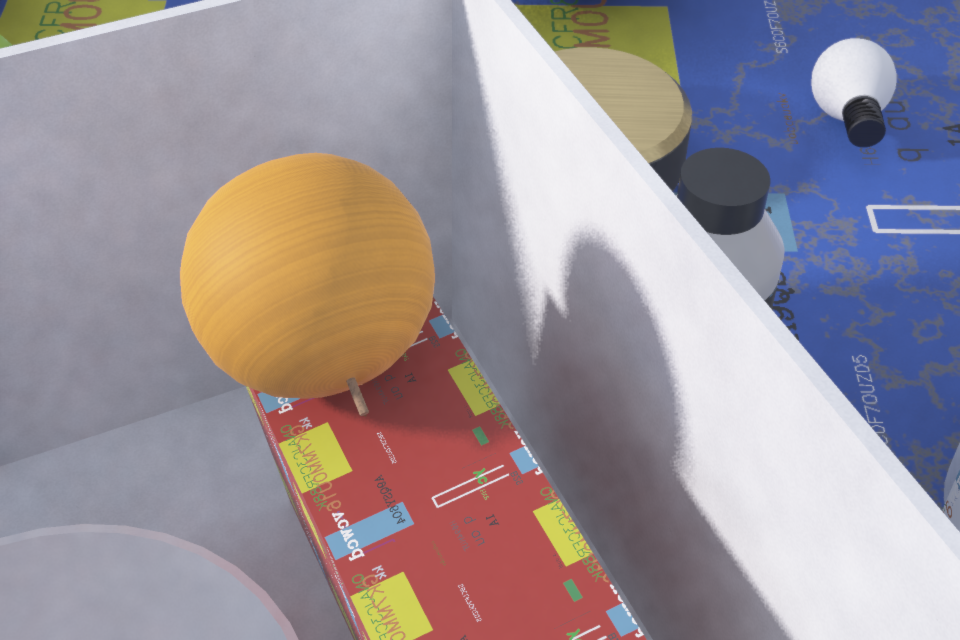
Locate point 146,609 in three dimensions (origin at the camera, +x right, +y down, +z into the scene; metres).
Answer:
(-0.106, 0.092, 0.445)

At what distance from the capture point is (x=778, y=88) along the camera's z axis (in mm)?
671

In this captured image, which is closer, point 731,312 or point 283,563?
point 731,312

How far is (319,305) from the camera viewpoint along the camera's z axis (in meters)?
0.348

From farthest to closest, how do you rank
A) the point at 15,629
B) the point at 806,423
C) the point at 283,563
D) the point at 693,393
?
the point at 283,563 > the point at 15,629 > the point at 693,393 > the point at 806,423

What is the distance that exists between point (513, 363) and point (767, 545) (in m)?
0.162

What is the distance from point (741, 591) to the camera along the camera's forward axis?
0.385 metres

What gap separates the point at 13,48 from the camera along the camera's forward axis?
39.8cm

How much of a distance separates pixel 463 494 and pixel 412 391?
0.038 metres

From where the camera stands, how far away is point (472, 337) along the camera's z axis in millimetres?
541

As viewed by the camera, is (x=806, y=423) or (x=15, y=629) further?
(x=15, y=629)

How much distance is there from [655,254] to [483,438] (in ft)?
0.224

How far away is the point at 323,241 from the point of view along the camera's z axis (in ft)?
1.142

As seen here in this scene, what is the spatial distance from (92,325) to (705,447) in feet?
0.721

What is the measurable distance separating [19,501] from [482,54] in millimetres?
226

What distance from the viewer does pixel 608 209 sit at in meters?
0.389

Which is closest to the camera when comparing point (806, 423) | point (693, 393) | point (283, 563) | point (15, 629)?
point (806, 423)

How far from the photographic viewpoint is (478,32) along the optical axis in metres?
0.438

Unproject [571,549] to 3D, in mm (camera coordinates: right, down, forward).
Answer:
(23, 58, 356)

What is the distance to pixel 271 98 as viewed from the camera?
0.446 metres

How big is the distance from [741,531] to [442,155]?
0.187m

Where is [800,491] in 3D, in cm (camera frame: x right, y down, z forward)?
(7.7, 4.1, 33.6)

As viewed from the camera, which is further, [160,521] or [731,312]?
[160,521]
